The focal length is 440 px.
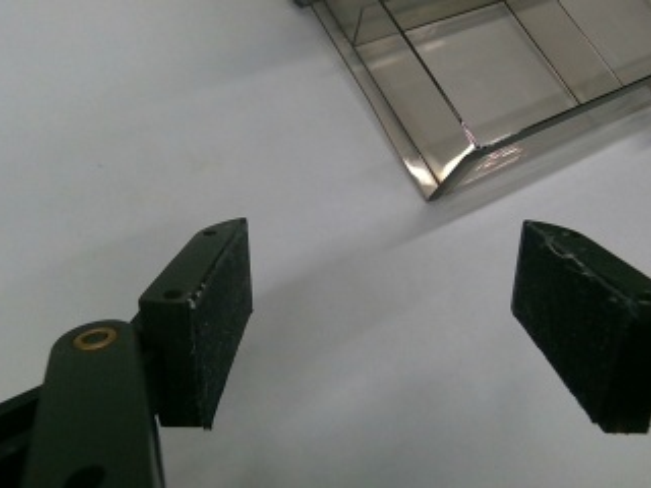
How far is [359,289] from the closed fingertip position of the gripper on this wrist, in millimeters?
25

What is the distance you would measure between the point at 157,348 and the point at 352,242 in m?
0.08

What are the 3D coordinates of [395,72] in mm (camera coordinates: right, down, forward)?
(26, -63, 162)

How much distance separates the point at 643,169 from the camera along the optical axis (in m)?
0.16

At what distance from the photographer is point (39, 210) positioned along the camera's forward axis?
13.2 cm

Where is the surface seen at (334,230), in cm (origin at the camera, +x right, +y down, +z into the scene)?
(0.3, -0.4, 13.9)

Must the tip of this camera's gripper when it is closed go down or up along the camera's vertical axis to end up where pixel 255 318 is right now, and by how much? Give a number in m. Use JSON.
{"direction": "down", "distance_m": 0.019}

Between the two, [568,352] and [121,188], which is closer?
[568,352]

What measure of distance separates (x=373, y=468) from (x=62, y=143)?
0.13 meters

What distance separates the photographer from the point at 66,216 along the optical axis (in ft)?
0.43

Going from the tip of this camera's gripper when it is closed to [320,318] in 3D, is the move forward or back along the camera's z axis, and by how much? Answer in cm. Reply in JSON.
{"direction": "forward", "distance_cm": 1.8}

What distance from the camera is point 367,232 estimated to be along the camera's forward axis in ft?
0.46

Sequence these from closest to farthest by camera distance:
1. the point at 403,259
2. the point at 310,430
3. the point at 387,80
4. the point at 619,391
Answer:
the point at 619,391, the point at 310,430, the point at 403,259, the point at 387,80

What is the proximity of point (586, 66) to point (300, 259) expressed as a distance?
143 millimetres

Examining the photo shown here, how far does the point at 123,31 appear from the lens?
15.7cm

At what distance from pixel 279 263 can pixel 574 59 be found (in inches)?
5.77

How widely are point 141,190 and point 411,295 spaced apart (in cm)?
8.9

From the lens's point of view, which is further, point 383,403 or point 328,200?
point 328,200

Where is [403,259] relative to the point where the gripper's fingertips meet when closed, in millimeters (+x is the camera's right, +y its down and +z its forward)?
(11, 3, 27)

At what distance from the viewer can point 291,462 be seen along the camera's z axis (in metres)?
0.12

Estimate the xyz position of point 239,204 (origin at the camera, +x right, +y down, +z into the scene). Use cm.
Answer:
(-2.7, -1.2, 13.9)

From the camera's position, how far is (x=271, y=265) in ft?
0.44

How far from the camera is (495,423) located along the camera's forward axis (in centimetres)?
12.3

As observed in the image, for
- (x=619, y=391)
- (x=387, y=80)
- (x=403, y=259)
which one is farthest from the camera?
(x=387, y=80)

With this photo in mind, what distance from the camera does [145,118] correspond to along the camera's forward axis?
0.15 m

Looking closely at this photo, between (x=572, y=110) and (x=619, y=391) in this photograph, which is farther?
(x=572, y=110)

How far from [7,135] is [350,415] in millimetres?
134
